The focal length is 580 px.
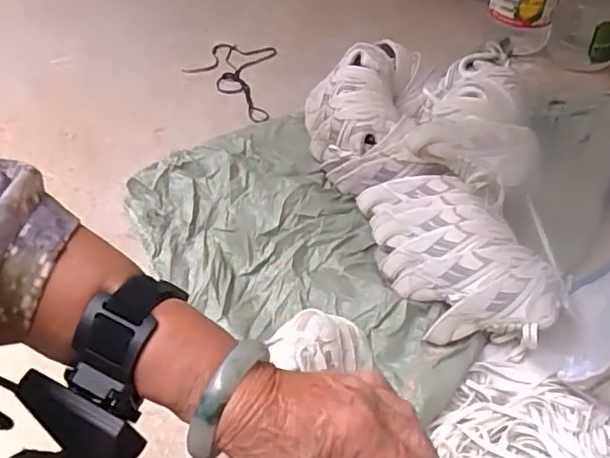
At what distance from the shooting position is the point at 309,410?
284 mm

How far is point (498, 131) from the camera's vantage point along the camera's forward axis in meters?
0.893

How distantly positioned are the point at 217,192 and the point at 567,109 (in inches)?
29.69

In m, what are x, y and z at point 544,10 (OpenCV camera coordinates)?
(0.580, -0.531, 1.415)

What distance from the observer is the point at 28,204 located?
311 mm

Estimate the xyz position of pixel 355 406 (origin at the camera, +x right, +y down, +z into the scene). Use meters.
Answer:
(0.024, 0.087, 0.285)

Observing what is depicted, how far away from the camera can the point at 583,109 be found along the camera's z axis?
1.199 meters

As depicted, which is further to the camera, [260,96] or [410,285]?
[260,96]

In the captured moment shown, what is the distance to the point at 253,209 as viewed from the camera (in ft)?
3.520

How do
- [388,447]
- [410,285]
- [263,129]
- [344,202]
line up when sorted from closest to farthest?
1. [388,447]
2. [410,285]
3. [344,202]
4. [263,129]

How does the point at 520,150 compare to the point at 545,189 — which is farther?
the point at 545,189

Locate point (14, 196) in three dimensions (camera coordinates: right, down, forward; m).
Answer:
(-0.152, -0.017, 0.304)

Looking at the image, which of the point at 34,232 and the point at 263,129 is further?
the point at 263,129

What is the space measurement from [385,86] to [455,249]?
1.349 feet

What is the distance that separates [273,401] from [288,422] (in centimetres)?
1.3

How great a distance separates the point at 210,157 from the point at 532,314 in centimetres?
66.5

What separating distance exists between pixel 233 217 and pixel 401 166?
31.6 cm

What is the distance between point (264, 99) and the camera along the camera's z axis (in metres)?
1.497

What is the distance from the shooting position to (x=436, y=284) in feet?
2.927

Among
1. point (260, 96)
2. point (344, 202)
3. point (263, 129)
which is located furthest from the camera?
point (260, 96)

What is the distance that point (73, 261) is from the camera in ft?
1.004

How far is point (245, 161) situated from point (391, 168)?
29.7 centimetres

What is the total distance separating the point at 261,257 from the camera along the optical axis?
1018 mm
